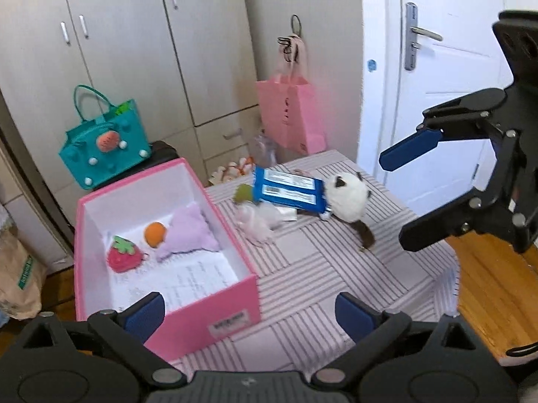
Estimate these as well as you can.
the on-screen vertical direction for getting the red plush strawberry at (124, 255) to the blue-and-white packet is up
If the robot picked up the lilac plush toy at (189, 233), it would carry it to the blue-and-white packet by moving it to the right in the frame.
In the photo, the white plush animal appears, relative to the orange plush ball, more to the right.
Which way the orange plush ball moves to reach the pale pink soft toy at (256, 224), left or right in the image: right.
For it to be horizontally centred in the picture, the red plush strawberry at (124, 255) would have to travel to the right.
